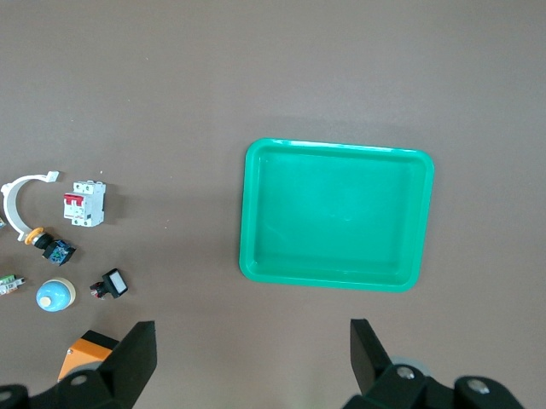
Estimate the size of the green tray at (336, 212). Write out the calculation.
Real span ≈ 33.3 cm
Opposite edges: (243, 208), (425, 222)
Apparent span = √((425 - 243)² + (222 - 208)²) = 183 px
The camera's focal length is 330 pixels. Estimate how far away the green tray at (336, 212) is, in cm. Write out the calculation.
Distance = focal length × real span / apparent span = 330 × 33.3 / 183 = 60.0 cm
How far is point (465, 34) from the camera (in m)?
0.565
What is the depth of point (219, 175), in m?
0.615
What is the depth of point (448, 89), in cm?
57.9
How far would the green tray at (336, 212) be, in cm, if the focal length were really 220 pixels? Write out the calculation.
Distance = focal length × real span / apparent span = 220 × 33.3 / 183 = 40.0 cm
